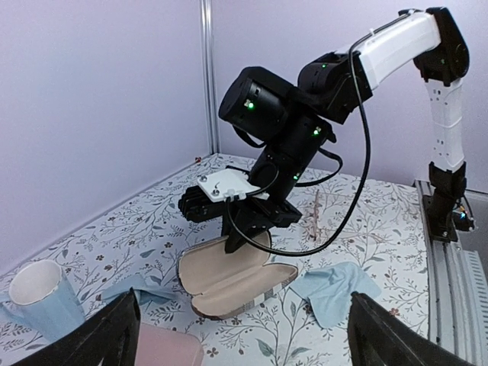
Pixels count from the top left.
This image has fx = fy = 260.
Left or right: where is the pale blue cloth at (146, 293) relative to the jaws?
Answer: Left
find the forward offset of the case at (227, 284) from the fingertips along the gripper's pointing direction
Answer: 17.9 cm
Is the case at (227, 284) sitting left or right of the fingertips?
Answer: Left
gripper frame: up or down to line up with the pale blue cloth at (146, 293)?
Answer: Down
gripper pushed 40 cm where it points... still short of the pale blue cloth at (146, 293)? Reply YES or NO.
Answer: NO
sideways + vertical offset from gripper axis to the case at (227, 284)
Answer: Left: 2.0 cm, down: 18.7 cm
